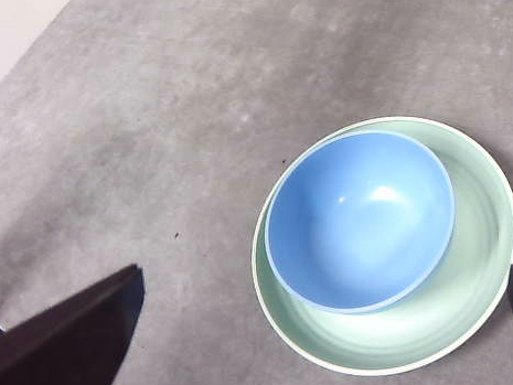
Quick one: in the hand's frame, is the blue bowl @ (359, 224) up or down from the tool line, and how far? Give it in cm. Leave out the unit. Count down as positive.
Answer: 12.0
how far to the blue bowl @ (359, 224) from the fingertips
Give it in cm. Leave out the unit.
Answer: 27.5
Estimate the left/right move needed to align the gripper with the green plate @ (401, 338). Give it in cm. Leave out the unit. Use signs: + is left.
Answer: -5.1
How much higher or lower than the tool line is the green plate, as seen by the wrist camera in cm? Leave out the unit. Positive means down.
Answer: 16.6
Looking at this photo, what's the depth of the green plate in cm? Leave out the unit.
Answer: 34.3
